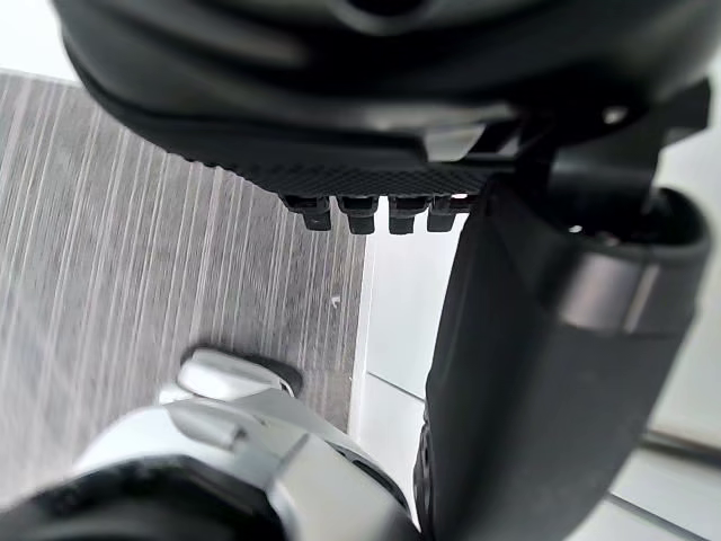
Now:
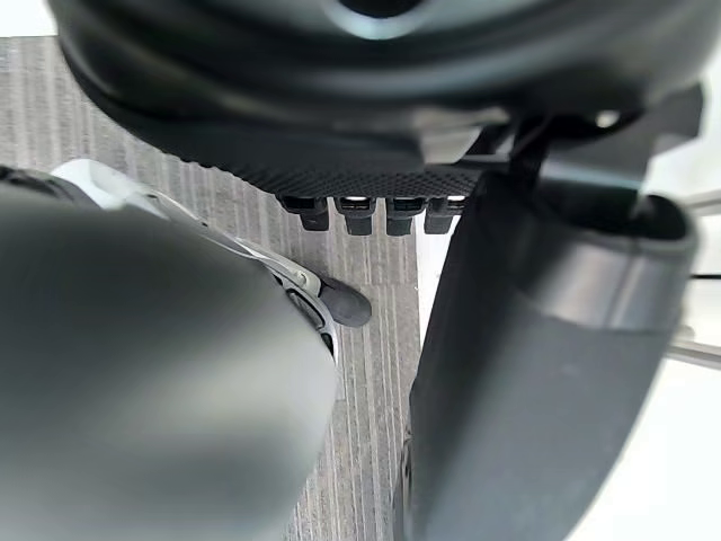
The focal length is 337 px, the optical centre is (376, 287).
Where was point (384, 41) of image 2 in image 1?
moved
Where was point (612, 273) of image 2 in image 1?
moved
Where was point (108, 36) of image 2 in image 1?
on the gripper
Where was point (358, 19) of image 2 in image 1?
moved
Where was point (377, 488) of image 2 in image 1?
out of view
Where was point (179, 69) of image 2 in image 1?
on the gripper
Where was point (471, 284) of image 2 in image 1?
on the gripper
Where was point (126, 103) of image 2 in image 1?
on the gripper
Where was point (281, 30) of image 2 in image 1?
on the gripper
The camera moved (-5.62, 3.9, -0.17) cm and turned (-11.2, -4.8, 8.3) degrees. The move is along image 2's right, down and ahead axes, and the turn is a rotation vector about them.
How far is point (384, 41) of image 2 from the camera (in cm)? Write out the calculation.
Match in image 1: it moved, so can't triangulate
Depth ≈ 4.0 cm
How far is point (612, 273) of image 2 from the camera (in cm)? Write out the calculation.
Match in image 1: it moved, so can't triangulate
Depth ≈ 3.9 cm
